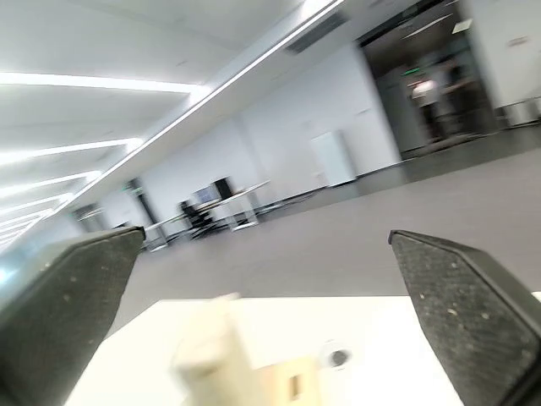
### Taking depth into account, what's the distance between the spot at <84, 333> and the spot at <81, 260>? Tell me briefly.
Around 1.8 cm.

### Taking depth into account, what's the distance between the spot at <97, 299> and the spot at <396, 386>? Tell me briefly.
Around 33.7 cm.

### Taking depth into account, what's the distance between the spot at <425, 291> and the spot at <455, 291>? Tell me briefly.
Around 1.2 cm.

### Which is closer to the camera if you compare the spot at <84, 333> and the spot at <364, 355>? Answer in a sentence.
The spot at <84, 333> is closer.

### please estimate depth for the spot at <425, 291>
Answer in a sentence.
Its depth is about 7.5 cm.

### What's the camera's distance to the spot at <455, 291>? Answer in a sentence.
That's 6.3 cm.

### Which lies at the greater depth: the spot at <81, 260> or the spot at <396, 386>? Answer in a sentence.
The spot at <396, 386> is more distant.

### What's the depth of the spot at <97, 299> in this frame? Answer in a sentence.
The camera is 6.9 cm from the spot at <97, 299>.

